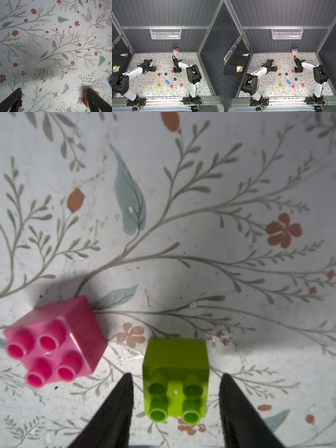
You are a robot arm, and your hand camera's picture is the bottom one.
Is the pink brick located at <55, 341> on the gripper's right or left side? Left
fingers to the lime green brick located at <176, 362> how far Approximately 1.3 centimeters
